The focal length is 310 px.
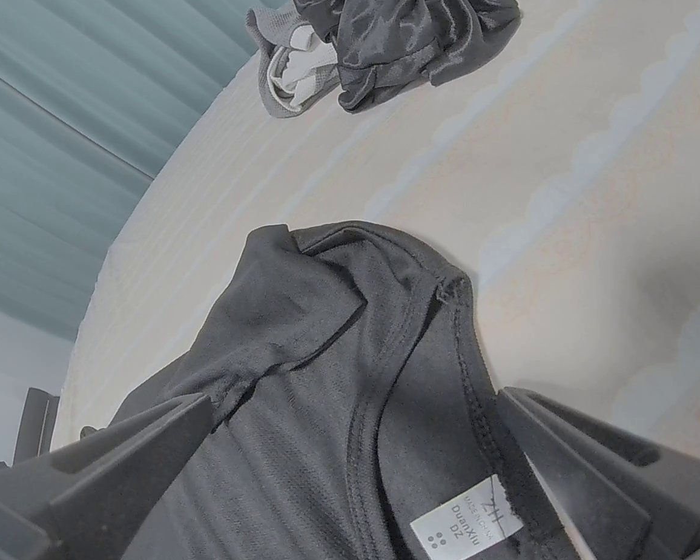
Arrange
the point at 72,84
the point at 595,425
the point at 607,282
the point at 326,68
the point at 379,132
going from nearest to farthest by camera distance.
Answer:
the point at 595,425 < the point at 607,282 < the point at 379,132 < the point at 326,68 < the point at 72,84

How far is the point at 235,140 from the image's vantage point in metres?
0.457

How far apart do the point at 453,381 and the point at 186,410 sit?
0.302 feet

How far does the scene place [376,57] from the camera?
0.192 m

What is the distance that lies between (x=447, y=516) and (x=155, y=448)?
0.095m

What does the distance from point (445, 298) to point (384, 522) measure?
9.0 cm

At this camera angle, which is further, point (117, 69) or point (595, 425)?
point (117, 69)

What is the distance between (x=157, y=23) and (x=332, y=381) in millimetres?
1558

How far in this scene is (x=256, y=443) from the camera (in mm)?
159

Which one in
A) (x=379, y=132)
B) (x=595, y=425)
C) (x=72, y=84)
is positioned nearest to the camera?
(x=595, y=425)

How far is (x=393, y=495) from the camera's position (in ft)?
0.355

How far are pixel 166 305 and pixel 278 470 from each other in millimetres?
288

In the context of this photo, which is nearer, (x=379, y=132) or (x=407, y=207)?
(x=407, y=207)

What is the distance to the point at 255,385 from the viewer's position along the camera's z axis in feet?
0.585

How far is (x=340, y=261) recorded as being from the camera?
0.173 m

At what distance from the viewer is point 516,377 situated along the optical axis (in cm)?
10.2

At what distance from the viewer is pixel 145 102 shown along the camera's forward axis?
1124mm

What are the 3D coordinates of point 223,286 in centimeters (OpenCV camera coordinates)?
(-11.1, 0.7, 26.5)

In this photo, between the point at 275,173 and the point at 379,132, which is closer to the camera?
the point at 379,132

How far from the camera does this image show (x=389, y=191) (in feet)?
0.584

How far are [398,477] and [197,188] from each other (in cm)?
52.2

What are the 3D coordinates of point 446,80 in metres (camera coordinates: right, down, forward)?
(0.067, -0.133, 0.181)

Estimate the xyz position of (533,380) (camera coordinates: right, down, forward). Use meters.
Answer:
(0.063, 0.036, 0.098)
